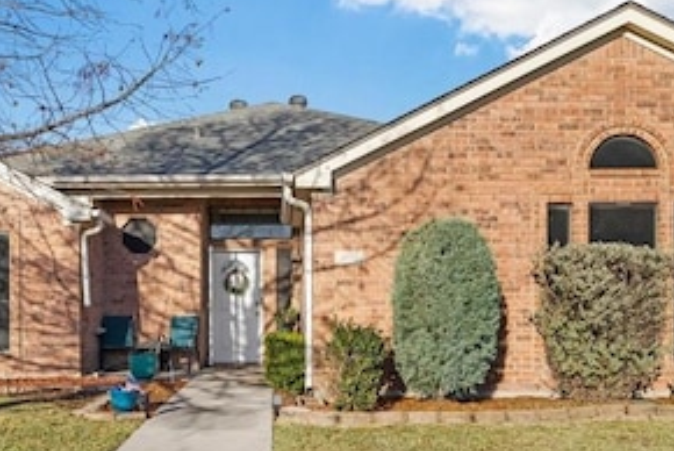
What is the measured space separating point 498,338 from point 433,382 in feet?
3.94

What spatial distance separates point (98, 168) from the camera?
12570mm

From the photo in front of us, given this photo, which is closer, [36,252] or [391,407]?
[391,407]

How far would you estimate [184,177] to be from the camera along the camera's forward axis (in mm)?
12302

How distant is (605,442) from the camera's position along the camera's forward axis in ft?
23.2

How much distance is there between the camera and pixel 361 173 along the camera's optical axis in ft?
33.4

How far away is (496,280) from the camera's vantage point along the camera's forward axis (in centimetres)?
952

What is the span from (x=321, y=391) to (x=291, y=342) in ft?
2.84

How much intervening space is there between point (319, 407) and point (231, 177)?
4688mm

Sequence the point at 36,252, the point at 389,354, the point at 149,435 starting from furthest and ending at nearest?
the point at 36,252
the point at 389,354
the point at 149,435

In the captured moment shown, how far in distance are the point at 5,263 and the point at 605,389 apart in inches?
370

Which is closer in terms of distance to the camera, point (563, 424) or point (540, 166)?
point (563, 424)

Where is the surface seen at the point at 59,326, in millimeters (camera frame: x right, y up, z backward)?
(-4713, -1707, -11774)

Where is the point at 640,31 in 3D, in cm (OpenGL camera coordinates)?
(397, 249, -1045)

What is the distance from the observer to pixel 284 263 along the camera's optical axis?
14.0 meters

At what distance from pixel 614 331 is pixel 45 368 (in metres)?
8.81

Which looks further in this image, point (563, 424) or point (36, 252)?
point (36, 252)

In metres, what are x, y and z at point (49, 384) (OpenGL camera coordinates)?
(-4.59, -2.53, -10.95)

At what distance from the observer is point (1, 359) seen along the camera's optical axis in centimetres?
1163

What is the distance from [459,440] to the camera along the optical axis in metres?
7.36

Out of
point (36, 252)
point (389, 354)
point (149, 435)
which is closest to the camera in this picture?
point (149, 435)

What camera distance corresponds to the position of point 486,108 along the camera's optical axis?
1032 cm

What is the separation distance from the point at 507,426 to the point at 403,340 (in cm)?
176
